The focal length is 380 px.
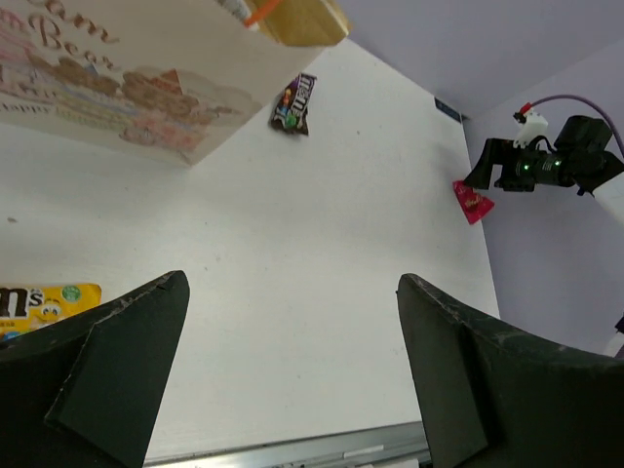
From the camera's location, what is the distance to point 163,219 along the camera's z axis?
1.398 feet

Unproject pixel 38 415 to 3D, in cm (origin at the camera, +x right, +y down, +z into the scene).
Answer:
(-4.8, 3.2, 6.9)

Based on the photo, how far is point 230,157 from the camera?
50.5 centimetres

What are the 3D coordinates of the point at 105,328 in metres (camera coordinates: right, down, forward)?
(-0.048, 0.022, 0.092)

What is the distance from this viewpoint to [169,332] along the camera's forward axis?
0.131 m

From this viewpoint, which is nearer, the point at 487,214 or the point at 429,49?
the point at 429,49

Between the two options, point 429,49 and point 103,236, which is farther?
point 429,49

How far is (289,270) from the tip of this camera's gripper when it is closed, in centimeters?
36.2

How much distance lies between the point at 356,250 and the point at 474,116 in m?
0.642

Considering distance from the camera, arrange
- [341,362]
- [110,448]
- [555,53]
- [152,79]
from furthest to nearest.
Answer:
[555,53], [341,362], [152,79], [110,448]

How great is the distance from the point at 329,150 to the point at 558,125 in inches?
22.55

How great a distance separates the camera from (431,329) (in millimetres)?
109

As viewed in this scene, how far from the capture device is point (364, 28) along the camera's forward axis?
2.449 ft

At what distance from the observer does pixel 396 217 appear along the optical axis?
2.246ft

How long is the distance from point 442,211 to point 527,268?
9.65 inches

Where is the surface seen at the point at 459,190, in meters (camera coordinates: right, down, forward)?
(0.342, -0.104, 0.840)

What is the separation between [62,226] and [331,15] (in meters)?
0.309

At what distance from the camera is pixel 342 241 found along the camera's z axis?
0.585 metres

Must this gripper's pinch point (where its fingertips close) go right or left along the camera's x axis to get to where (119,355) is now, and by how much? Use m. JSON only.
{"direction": "left", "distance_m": 0.042}

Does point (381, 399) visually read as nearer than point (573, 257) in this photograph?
Yes

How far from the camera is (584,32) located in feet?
2.489

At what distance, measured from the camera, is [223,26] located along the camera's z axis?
0.796 feet

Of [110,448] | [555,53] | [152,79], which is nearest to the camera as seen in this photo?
[110,448]

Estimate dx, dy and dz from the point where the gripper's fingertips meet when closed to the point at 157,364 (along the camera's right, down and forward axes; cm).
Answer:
(-4.2, 2.4, -2.8)

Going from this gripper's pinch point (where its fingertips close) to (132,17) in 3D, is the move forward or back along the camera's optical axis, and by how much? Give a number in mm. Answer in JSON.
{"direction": "forward", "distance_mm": 86}

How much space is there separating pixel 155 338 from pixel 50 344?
0.042 metres

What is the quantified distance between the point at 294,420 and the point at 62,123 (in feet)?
1.340
